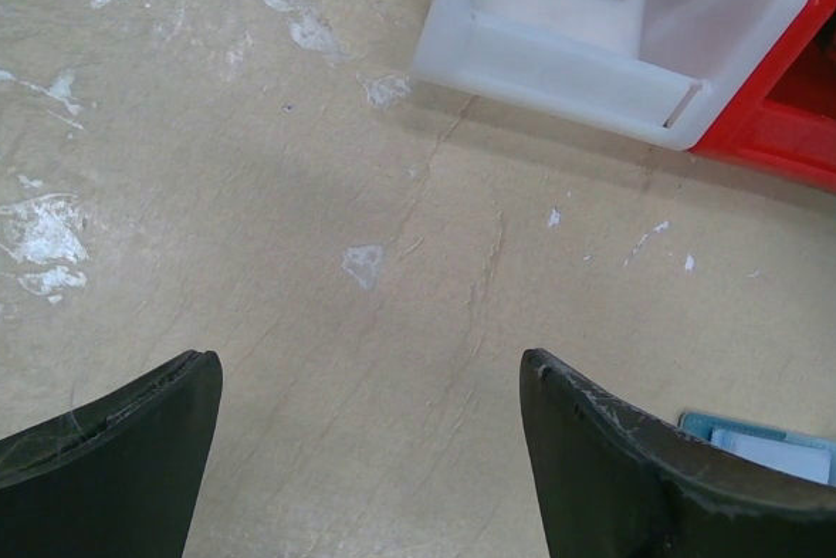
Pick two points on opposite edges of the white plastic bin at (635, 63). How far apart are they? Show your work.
Real span ≈ 12.1 cm
Edges: (423, 32), (782, 32)
Span in pixels = 782 - 423 = 359 px
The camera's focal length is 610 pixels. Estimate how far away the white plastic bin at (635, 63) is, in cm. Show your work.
Distance = focal length * real span / span in pixels = 610 * 12.1 / 359 = 20.6 cm
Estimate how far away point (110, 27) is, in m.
0.22
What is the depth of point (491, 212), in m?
0.25
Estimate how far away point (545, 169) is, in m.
0.26
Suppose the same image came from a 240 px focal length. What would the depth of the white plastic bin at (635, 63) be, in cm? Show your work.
Distance = focal length * real span / span in pixels = 240 * 12.1 / 359 = 8.1 cm
